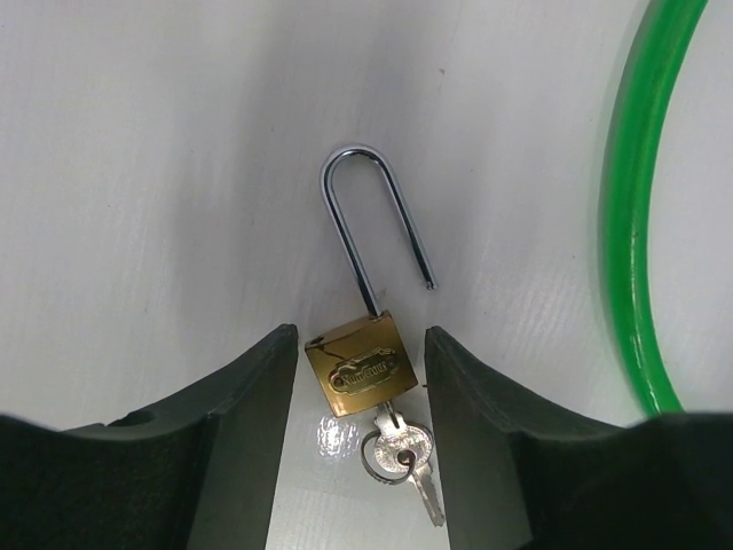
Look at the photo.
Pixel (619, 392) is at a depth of 0.156 metres.
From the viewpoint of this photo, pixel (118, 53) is 0.129 metres away.
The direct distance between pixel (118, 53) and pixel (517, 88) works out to 0.120 metres.
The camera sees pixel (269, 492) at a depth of 0.112 metres.
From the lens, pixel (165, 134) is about 0.134 metres away.
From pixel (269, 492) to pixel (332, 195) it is 0.085 metres.
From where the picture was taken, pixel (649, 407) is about 0.151 metres away.
